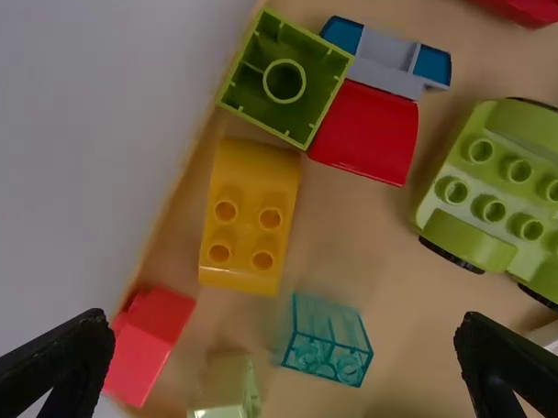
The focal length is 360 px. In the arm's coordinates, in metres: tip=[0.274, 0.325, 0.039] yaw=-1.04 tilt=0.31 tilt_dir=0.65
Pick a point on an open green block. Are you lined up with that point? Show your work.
Open green block: pixel (285, 79)
Where the gripper would land: (287, 272)
Gap right in the image ≈ -0.001 m
Gap up in the image ≈ 0.070 m
Image right, in the arm's axes = (cos(yaw), sin(yaw)) = (cos(-1.04), sin(-1.04)) = (0.506, -0.862)
Image up, in the arm's axes = (-sin(yaw), cos(yaw)) = (0.862, 0.506)
Move = gap right * image right + gap up * image up = -0.001 * (0.506, -0.862) + 0.070 * (0.862, 0.506) = (0.060, 0.036) m
Goal = tip + move = (0.274, 0.325) + (0.060, 0.036) = (0.334, 0.361) m
Distance to move = sqrt(0.060^2 + 0.036^2) = 0.070 m
Lined up (within 0.02 m)? 0.070 >= 0.02, so no
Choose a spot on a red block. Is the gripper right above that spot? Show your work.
Red block: pixel (150, 346)
Where the gripper would land: (287, 272)
Gap right in the image ≈ -0.051 m
Gap up in the image ≈ -0.026 m
Image right, in the arm's axes = (cos(yaw), sin(yaw)) = (cos(-1.04), sin(-1.04)) = (0.506, -0.862)
Image up, in the arm's axes = (-sin(yaw), cos(yaw)) = (0.862, 0.506)
Move = gap right * image right + gap up * image up = -0.051 * (0.506, -0.862) + (-0.026) * (0.862, 0.506) = (-0.048, 0.031) m
Goal = tip + move = (0.274, 0.325) + (-0.048, 0.031) = (0.226, 0.356) m
Distance to move = sqrt((-0.048)^2 + 0.031^2) = 0.057 m
Lined up (within 0.02 m)? 0.057 >= 0.02, so no
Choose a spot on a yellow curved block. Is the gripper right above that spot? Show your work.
Yellow curved block: pixel (245, 206)
Where the gripper would land: (287, 272)
Gap right in the image ≈ -0.016 m
Gap up in the image ≈ 0.027 m
Image right, in the arm's axes = (cos(yaw), sin(yaw)) = (cos(-1.04), sin(-1.04)) = (0.506, -0.862)
Image up, in the arm's axes = (-sin(yaw), cos(yaw)) = (0.862, 0.506)
Move = gap right * image right + gap up * image up = -0.016 * (0.506, -0.862) + 0.027 * (0.862, 0.506) = (0.015, 0.027) m
Goal = tip + move = (0.274, 0.325) + (0.015, 0.027) = (0.289, 0.352) m
Distance to move = sqrt(0.015^2 + 0.027^2) = 0.031 m
Lined up (within 0.02 m)? 0.031 >= 0.02, so no
